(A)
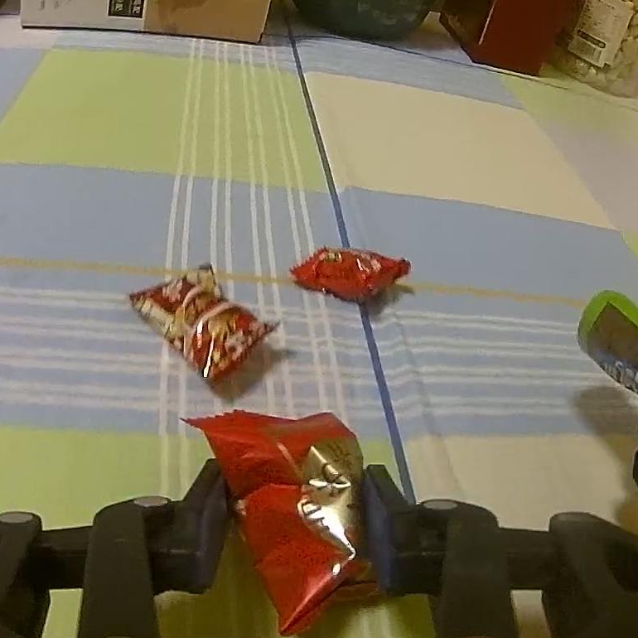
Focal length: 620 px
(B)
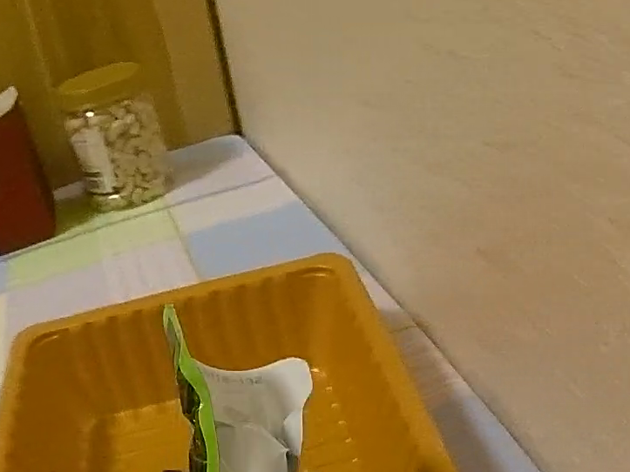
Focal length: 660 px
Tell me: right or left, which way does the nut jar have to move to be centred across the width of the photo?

Right

